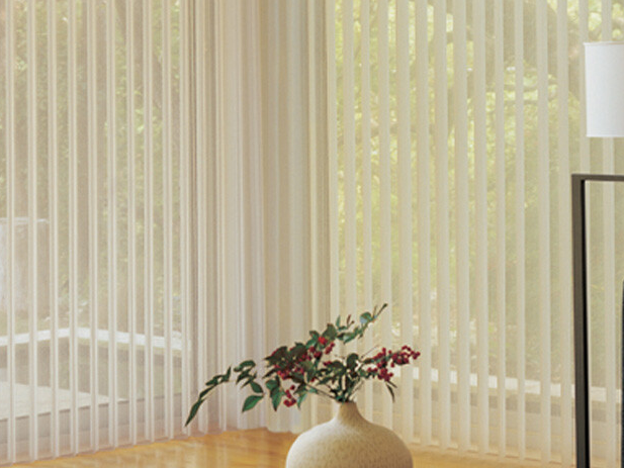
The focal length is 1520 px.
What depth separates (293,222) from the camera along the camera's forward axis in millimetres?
5437

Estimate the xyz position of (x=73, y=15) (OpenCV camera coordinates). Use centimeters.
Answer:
(-76, -70, 484)

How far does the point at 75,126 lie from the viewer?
4.88m

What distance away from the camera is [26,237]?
4789mm

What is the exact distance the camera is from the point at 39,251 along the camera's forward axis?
15.9ft

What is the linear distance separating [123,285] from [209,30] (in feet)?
3.12

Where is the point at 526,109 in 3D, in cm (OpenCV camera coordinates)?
(66, -39, 476)

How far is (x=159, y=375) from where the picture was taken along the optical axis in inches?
206

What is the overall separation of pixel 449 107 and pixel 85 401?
1.54 metres

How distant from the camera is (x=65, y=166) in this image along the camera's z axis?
16.0 ft

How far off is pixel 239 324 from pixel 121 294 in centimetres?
54

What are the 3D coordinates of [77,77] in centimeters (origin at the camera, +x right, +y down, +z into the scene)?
(-76, -51, 489)

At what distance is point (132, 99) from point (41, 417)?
3.58 feet

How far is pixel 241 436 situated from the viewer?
5.37 metres

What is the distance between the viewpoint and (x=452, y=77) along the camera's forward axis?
194 inches

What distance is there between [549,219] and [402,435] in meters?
0.97

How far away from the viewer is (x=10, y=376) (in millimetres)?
4754

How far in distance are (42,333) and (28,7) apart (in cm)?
104
